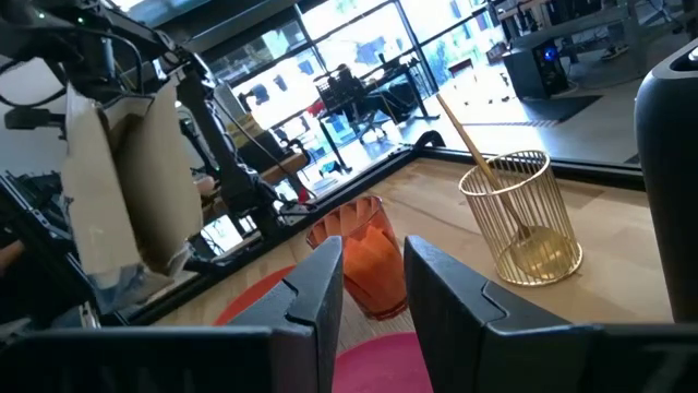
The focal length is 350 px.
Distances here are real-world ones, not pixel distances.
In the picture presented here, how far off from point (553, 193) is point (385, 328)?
0.221m

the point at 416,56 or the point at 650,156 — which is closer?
the point at 650,156

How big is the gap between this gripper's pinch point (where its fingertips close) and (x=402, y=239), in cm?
48.4

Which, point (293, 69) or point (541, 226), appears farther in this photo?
point (293, 69)

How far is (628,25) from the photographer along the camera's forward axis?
275.7 cm

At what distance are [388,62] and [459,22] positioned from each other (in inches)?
33.56

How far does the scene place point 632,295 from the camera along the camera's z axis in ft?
0.970

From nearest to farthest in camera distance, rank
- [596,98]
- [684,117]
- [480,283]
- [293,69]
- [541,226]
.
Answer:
1. [480,283]
2. [684,117]
3. [541,226]
4. [596,98]
5. [293,69]

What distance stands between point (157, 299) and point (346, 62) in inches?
132.17

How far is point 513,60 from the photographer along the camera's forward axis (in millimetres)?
3251

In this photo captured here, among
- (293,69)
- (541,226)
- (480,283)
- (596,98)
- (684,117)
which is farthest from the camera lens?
(293,69)

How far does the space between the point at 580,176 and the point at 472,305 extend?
1.674ft

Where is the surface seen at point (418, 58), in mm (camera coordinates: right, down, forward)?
(806, -1450, 3704)

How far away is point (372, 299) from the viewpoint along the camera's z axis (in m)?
0.399

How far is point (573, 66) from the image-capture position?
3.424m

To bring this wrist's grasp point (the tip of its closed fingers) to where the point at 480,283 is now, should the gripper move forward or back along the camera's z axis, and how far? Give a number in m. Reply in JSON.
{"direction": "back", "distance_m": 0.036}

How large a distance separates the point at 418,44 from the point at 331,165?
1.576 metres

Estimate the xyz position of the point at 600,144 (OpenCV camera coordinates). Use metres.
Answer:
(1.513, -0.304, 2.047)

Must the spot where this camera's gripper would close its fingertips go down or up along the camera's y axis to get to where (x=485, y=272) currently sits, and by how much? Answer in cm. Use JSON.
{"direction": "down", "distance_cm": 6.9}

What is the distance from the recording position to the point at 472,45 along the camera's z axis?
145.94 inches

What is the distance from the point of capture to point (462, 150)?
31.55 inches

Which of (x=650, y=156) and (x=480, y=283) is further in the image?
(x=650, y=156)

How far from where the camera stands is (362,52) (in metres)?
3.686

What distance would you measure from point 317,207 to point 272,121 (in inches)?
115.91

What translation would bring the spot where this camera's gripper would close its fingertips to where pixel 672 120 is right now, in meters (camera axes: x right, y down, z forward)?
(0.142, -0.053, 0.052)

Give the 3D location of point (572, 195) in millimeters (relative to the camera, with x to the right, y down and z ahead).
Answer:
(296, -1, 451)

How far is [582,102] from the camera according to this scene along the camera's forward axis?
2.670 m
